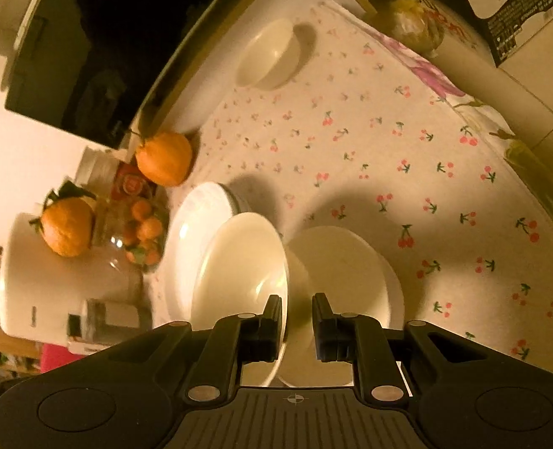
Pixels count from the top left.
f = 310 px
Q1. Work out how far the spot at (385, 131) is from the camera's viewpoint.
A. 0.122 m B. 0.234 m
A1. B

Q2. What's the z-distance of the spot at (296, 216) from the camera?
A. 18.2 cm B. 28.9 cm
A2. B

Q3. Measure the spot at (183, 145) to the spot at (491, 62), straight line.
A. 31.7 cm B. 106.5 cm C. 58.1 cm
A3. C

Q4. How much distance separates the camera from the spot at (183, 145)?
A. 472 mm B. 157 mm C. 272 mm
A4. A

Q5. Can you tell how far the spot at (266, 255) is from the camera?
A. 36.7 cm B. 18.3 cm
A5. B

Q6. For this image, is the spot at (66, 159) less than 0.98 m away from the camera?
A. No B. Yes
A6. B

